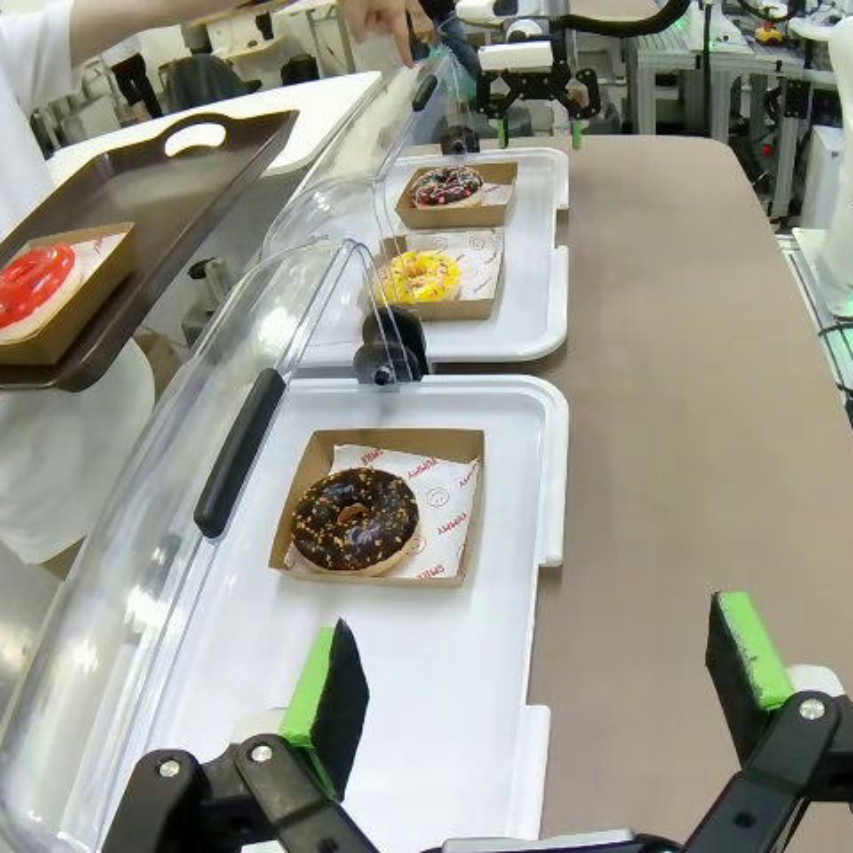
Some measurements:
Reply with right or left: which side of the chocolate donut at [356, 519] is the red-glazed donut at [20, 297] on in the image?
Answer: left
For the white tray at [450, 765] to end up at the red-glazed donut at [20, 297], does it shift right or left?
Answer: left
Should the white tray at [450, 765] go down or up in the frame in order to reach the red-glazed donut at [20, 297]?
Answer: up
